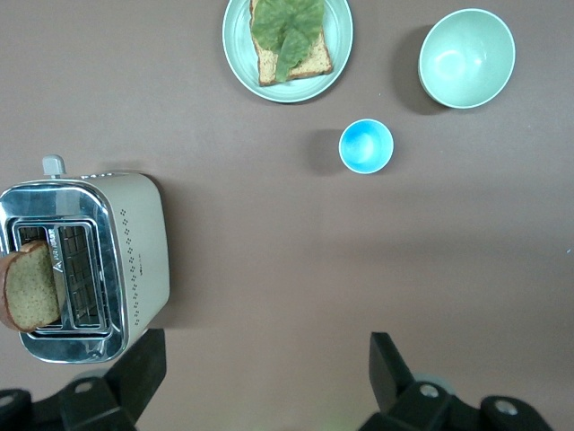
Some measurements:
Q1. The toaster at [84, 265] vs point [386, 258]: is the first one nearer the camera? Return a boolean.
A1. True

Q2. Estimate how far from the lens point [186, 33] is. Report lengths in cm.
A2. Somewhere near 55 cm.

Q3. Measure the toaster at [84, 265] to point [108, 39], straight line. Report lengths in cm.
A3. That's roughly 36 cm.

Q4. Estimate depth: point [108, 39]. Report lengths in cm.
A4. That's 55 cm.

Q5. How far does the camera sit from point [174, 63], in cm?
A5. Depth: 56 cm.

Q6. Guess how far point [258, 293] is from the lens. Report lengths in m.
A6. It's roughly 0.63 m from the lens.

